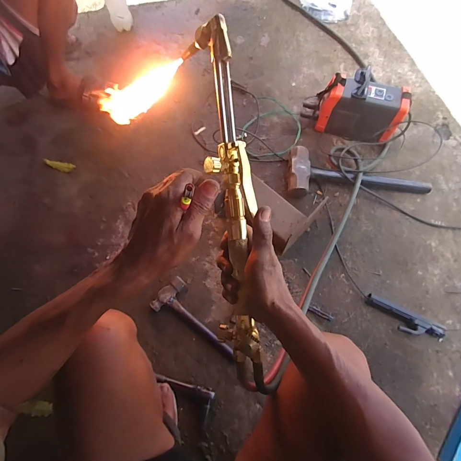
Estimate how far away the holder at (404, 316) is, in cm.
73.0
